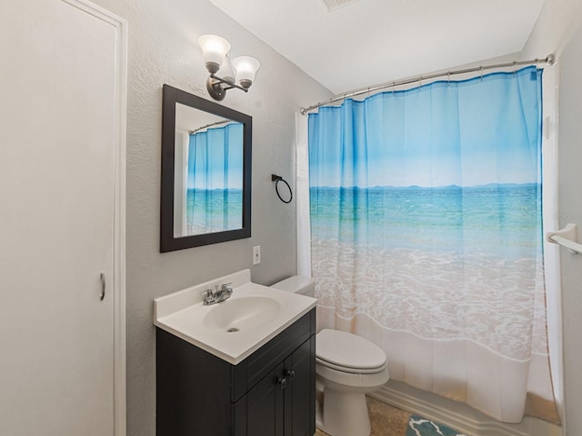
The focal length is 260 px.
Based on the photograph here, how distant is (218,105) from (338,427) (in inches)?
77.2

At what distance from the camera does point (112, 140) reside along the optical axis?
97 cm

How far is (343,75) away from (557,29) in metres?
1.23

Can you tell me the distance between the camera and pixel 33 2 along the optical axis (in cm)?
78

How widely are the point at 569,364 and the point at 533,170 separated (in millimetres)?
901

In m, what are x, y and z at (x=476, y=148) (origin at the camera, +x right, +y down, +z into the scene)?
(1.02, -0.38, 1.44)

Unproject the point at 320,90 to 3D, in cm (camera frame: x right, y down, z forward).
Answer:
(25, -110, 225)

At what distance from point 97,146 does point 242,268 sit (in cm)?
94

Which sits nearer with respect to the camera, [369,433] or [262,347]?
[262,347]

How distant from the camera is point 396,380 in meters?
1.82

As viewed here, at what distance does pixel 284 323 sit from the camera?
3.70 ft

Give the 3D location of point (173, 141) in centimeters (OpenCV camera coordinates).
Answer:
(-54, -35, 118)

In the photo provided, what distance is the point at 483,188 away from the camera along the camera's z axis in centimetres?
142

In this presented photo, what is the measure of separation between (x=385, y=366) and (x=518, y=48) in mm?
2212

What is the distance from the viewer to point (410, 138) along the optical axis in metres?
1.63

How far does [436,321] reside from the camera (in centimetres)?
159

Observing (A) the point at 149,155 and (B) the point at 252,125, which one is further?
(B) the point at 252,125

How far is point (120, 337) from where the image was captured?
1.02 meters

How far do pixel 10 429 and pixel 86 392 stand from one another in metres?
0.19

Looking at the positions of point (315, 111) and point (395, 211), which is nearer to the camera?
point (395, 211)

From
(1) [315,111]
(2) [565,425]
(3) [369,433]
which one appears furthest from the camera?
(1) [315,111]

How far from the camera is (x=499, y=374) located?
1425mm

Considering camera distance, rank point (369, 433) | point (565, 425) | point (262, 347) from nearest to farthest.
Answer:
point (262, 347) < point (565, 425) < point (369, 433)
